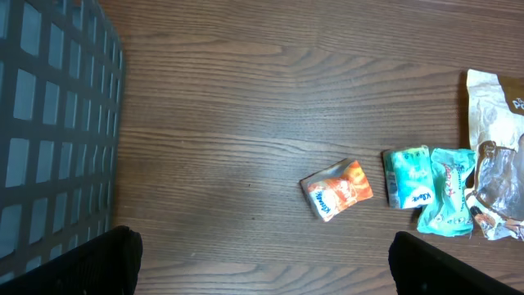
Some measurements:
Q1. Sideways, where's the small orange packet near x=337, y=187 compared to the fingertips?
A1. 8.9 cm to the right to line up with the small orange packet near x=337, y=187.

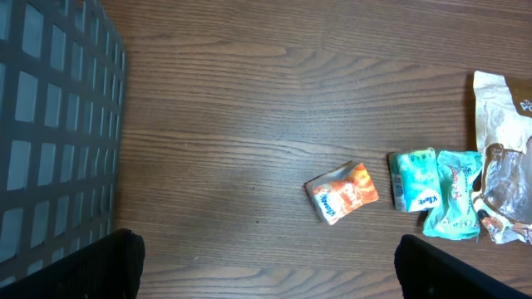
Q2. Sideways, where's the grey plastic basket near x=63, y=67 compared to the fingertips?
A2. 13.2 cm to the left to line up with the grey plastic basket near x=63, y=67.

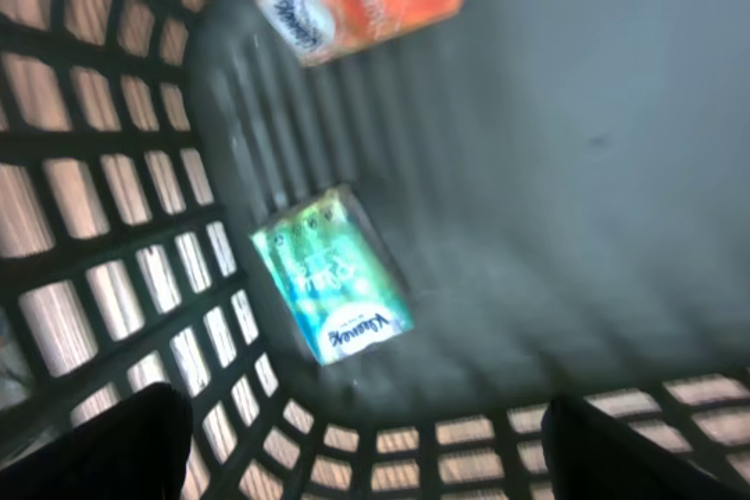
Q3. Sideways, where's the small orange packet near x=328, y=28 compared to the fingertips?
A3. 1.4 cm to the left to line up with the small orange packet near x=328, y=28.

